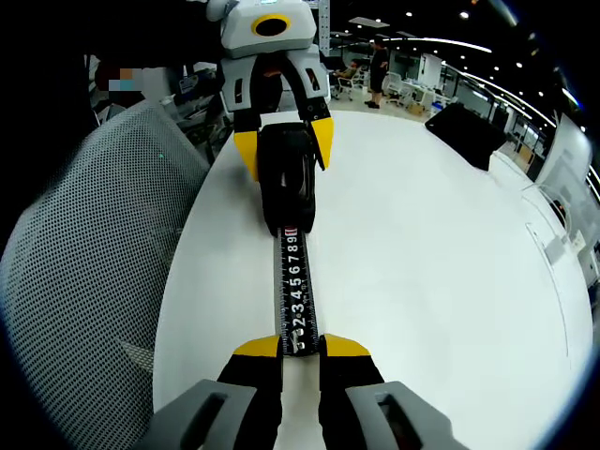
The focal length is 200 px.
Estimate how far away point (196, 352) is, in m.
0.115
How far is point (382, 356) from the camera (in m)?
0.114
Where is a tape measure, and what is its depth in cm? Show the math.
Position in the image: (292, 272)
Edge pixels: (279, 293), (311, 289)
Span in pixels = √((311 − 279)² + (293 − 289)²) = 32 px
Real span ≈ 2.3 cm
Depth = focal length × real span ÷ span in pixels = 200 × 2.3 ÷ 32 = 14.4 cm
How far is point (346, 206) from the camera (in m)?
0.205
